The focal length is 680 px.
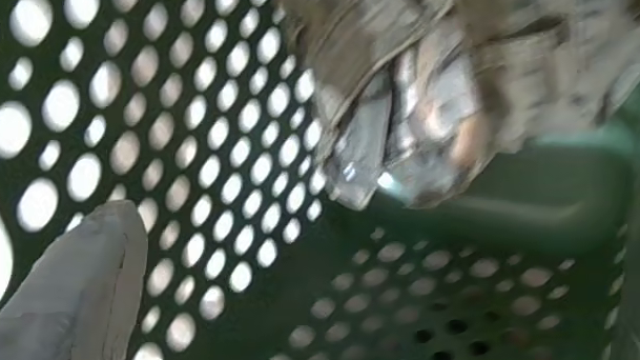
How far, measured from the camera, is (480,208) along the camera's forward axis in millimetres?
483

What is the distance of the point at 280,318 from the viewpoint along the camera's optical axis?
17.30 inches

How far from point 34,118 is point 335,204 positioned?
245 millimetres

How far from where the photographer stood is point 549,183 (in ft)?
1.485

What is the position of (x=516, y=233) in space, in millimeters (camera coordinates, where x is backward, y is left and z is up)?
(-472, -139, -38)

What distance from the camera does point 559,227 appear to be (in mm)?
457

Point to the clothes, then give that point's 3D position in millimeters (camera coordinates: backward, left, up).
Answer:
(467, 28), at (-358, -77, 77)

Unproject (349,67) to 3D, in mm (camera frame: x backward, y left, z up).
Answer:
(-415, -18, 66)

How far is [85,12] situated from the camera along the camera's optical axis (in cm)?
32.6

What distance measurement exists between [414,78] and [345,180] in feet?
0.350

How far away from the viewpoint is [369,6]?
394mm

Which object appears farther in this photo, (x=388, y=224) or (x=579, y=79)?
(x=388, y=224)

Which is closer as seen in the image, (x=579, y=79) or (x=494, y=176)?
(x=579, y=79)

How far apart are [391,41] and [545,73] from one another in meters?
0.092

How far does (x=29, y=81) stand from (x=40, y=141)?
1.04 inches

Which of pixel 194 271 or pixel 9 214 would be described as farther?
pixel 194 271

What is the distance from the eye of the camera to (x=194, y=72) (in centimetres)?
38.5

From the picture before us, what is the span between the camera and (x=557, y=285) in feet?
1.420
